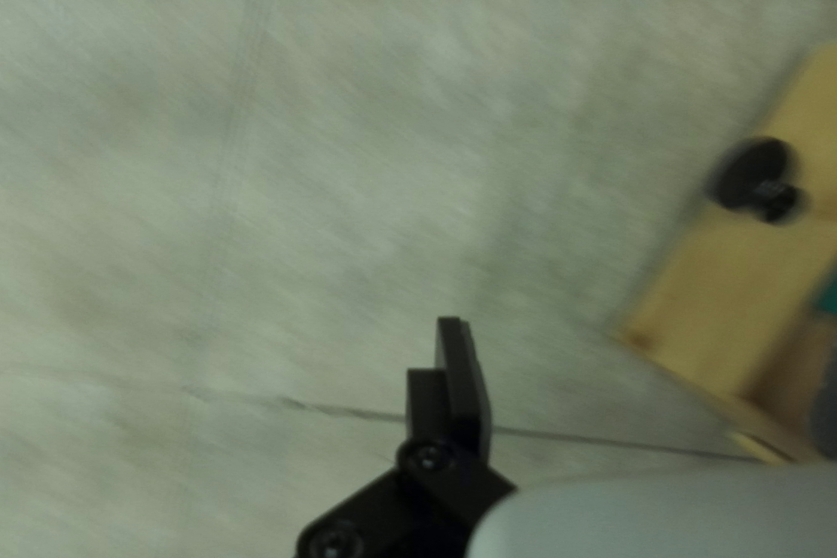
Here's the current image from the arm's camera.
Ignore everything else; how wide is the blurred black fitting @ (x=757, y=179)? 3.1 cm
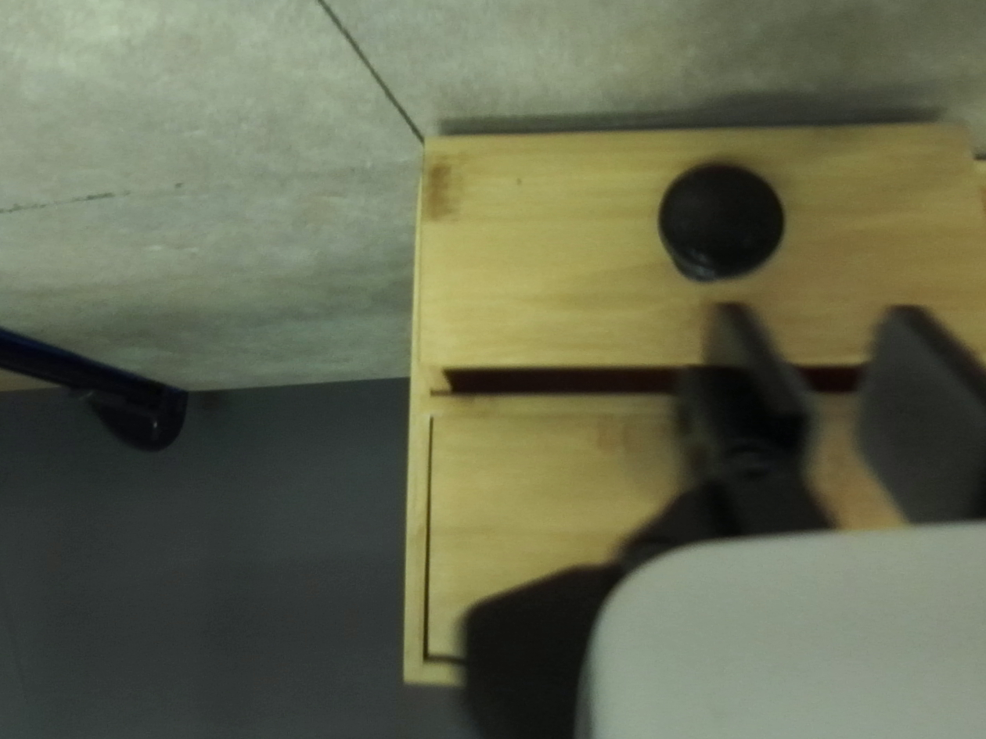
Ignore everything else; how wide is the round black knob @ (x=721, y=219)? 3.3 cm
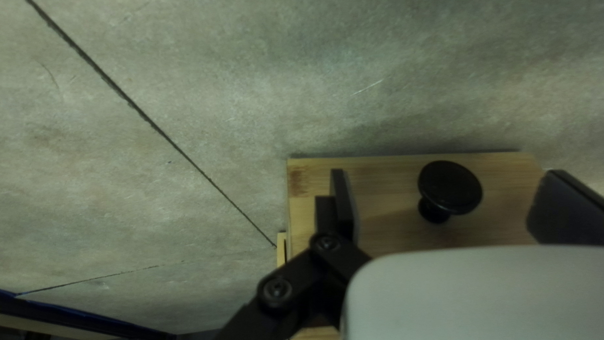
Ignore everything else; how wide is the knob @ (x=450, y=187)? 3.0 cm
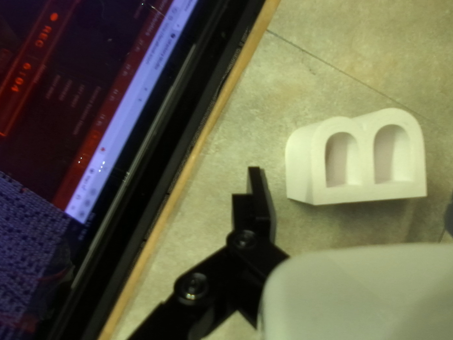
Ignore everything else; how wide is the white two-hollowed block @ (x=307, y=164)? 4.3 cm
